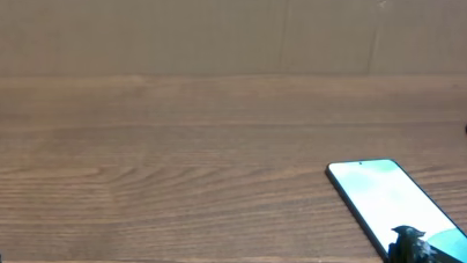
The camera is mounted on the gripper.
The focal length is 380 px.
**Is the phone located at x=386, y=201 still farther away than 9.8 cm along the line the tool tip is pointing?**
yes

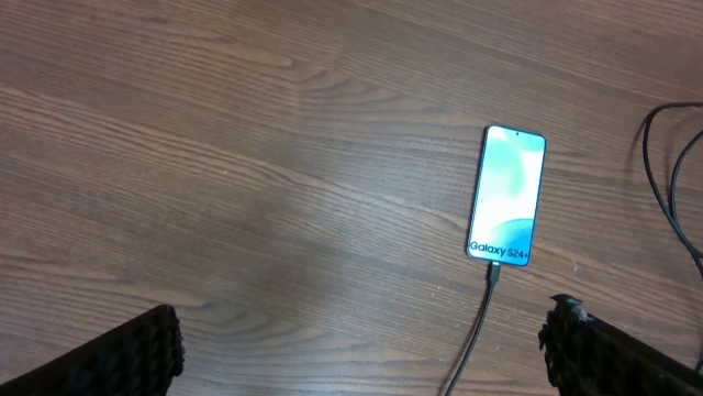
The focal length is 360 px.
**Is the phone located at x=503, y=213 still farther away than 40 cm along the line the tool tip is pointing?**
no

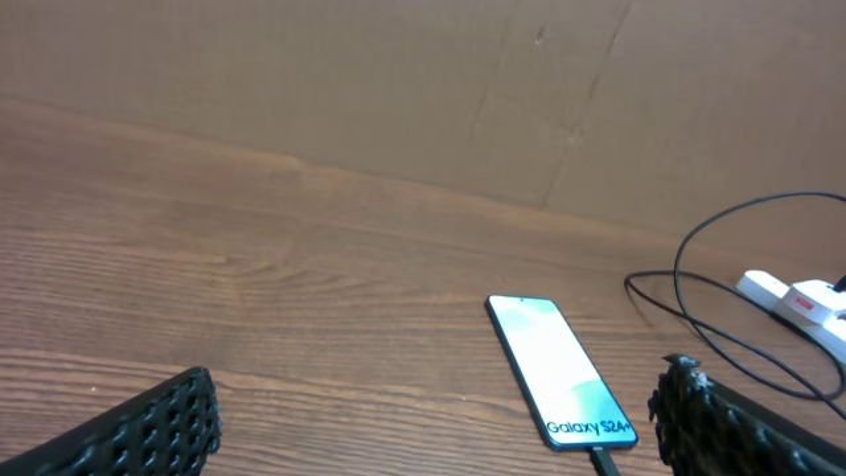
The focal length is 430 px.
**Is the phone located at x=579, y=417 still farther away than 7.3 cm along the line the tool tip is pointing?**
yes

